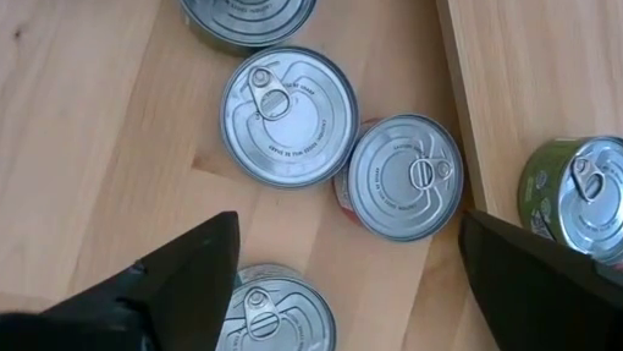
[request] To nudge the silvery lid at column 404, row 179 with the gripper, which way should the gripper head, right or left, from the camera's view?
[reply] right
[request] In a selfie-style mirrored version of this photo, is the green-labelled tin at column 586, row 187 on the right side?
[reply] no
